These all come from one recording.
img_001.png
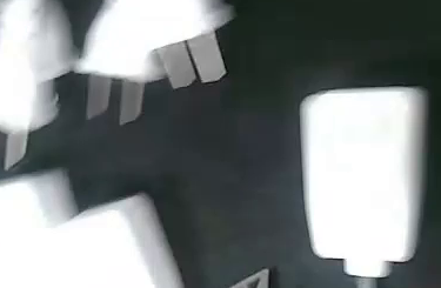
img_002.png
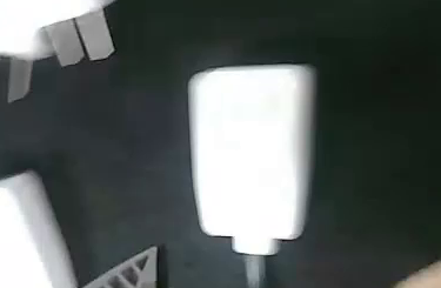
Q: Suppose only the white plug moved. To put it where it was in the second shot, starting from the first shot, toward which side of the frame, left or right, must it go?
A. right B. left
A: B
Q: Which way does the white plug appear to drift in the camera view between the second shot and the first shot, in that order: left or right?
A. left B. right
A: B
